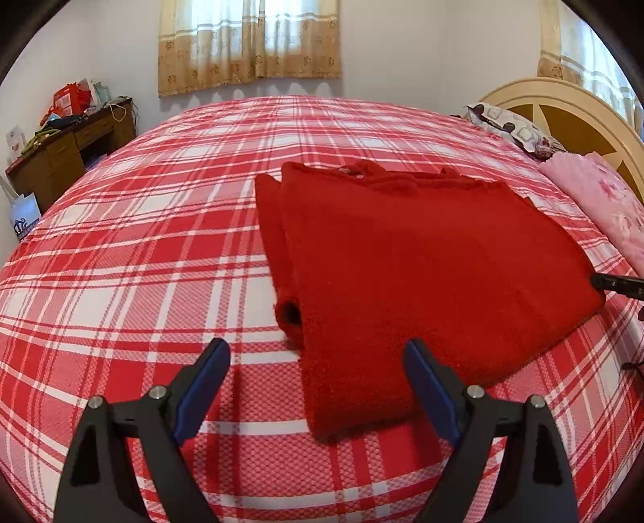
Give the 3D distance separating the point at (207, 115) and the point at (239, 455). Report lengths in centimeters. 90.2 cm
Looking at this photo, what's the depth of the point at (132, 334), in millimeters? 130 mm
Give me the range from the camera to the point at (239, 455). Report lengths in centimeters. 9.0 cm
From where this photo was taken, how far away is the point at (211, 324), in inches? 5.6 in
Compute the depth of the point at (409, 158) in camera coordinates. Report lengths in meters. 0.350 m
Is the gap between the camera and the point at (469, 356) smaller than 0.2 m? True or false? true
